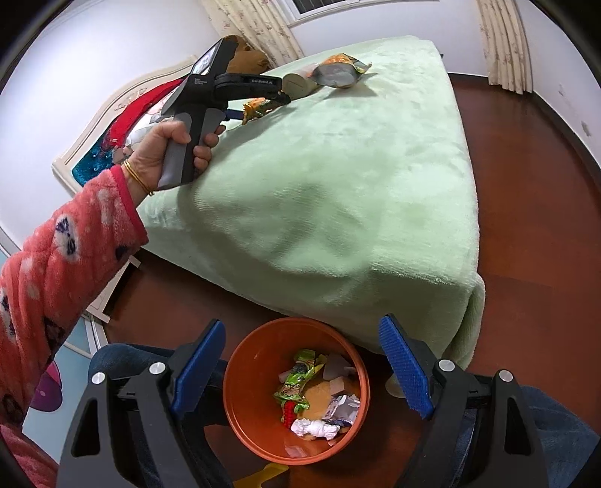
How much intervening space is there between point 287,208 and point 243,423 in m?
0.34

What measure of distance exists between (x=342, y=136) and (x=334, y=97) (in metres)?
0.11

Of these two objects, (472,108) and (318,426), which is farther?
(472,108)

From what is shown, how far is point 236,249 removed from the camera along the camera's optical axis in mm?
252

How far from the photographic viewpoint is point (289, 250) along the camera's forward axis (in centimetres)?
20.1

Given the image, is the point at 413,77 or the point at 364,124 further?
the point at 413,77

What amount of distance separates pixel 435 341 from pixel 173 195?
357 millimetres

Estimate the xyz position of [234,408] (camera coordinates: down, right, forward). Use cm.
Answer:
(24.3, -11.3, 31.3)

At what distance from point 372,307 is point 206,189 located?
0.21m

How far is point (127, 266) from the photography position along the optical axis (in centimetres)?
133.0

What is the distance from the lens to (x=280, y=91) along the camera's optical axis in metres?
0.26

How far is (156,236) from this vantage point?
1.443 ft

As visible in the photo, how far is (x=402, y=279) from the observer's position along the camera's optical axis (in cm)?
12.3

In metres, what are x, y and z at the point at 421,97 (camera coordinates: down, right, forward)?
(-0.206, 0.149, 0.207)

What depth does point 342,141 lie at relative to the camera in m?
0.18

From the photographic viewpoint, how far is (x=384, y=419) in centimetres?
40.9

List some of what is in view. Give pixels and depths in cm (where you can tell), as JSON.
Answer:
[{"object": "silvery wrapper", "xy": [344, 409], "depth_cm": 34.0}, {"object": "dark wooden floor", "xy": [526, 188]}, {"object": "orange bin", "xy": [263, 413], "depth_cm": 37.4}, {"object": "green wrapper", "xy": [297, 383], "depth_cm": 39.8}, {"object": "pink patterned sleeve", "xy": [64, 263]}]

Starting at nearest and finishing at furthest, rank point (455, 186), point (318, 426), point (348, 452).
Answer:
point (455, 186), point (318, 426), point (348, 452)
